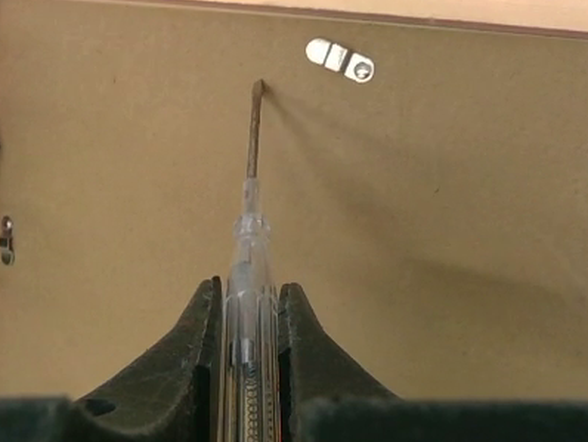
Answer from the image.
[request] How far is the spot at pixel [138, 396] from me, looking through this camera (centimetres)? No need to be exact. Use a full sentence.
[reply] The camera is separated from the spot at pixel [138, 396] by 8 centimetres.
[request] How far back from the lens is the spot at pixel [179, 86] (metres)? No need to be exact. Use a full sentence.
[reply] The distance between the lens and the spot at pixel [179, 86] is 0.22 metres.
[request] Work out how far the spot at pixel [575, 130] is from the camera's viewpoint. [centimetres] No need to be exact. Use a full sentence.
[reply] The z-distance from the camera to the spot at pixel [575, 130] is 16 centimetres.
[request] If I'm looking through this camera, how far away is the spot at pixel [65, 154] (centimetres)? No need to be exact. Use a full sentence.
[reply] The z-distance from the camera to the spot at pixel [65, 154] is 25 centimetres.
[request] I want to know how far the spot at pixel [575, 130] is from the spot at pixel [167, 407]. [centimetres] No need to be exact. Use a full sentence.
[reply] The 3D distance between the spot at pixel [575, 130] and the spot at pixel [167, 407] comes to 14 centimetres.
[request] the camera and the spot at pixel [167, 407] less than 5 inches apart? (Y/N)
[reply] Y.
